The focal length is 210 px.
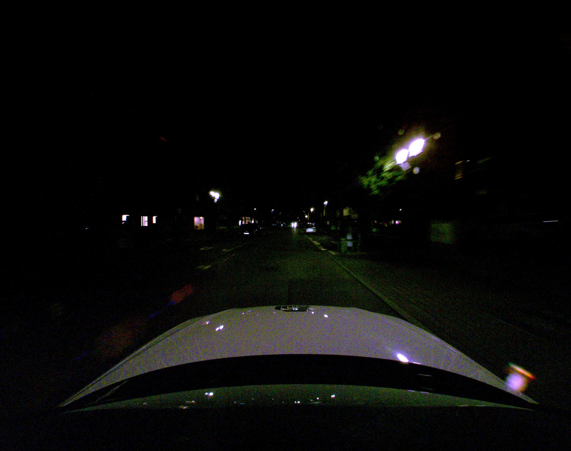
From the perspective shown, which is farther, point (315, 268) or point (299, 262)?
point (299, 262)

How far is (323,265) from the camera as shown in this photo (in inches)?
317

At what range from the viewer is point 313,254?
11.3 m

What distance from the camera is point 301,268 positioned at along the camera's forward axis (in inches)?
298

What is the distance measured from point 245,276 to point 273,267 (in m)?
1.64

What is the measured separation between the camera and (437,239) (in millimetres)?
10074

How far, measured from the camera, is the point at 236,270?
730cm

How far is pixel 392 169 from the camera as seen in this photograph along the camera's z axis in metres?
11.5

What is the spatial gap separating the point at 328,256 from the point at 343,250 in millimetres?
1530

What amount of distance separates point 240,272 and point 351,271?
11.7 feet

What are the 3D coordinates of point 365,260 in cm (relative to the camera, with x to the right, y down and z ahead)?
(306, 142, 858)

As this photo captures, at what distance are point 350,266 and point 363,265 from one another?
46 centimetres

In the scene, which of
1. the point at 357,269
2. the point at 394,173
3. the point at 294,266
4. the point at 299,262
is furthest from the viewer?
the point at 394,173

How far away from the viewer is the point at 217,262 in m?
9.16

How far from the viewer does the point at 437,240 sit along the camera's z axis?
33.1ft

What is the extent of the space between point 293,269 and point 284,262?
4.96 feet

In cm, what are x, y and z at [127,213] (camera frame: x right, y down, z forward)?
(-1640, -111, 2168)

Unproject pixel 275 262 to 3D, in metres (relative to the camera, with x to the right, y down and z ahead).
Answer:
(-0.59, 1.56, 8.78)

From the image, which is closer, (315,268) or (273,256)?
(315,268)

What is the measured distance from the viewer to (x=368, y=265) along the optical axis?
750 centimetres

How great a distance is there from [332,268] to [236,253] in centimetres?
618

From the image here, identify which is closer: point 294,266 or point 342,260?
point 294,266

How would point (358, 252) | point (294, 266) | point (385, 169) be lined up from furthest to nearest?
point (358, 252) → point (385, 169) → point (294, 266)
